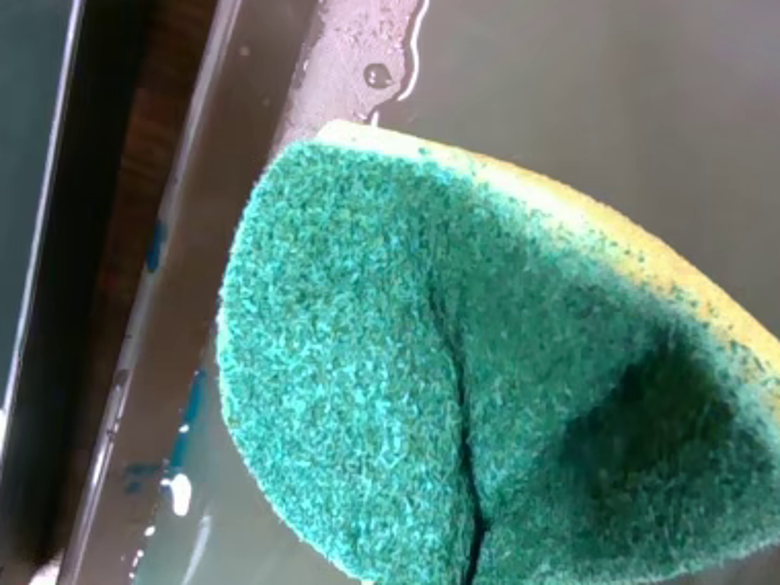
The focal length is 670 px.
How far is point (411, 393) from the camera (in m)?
0.081
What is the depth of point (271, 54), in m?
0.124
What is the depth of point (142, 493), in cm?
15.1
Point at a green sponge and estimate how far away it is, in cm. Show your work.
Pixel: (528, 427)
Endpoints: (318, 141), (654, 579)
Apparent size = √((654 − 318)² + (579 − 141)²) = 552 px
Real size ≈ 6.6 cm
Depth = focal length × real size / apparent size = 670 × 6.6 / 552 = 8.0 cm
